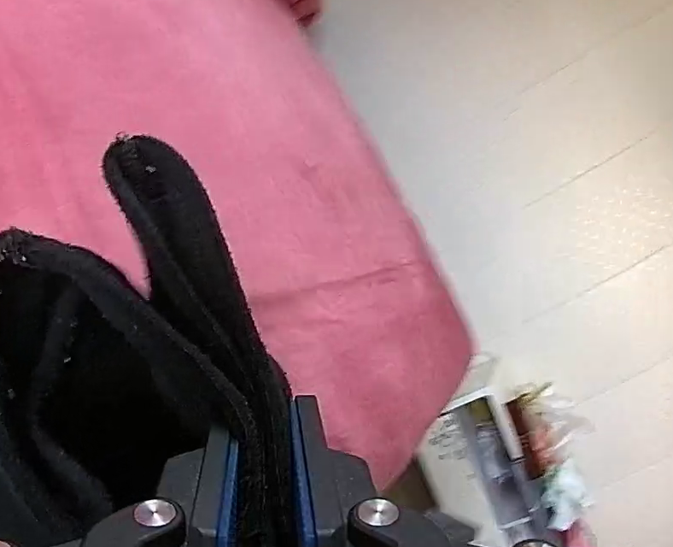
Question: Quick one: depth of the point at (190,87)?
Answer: It's 58.8 centimetres away.

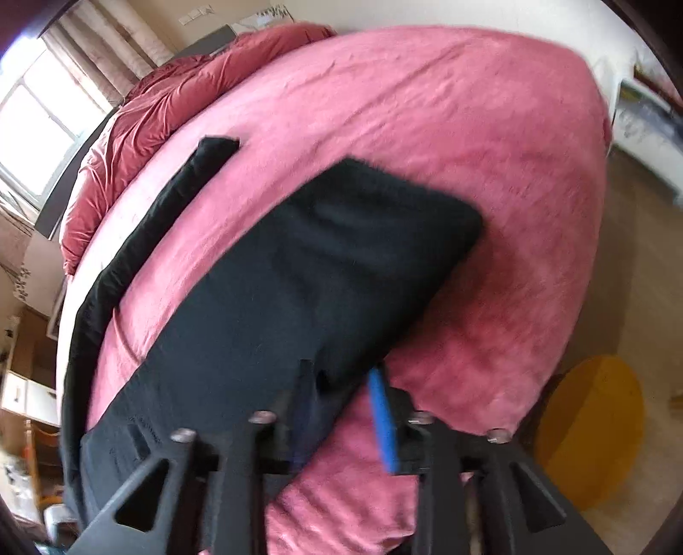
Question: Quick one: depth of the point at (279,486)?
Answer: It's 12.2 centimetres away.

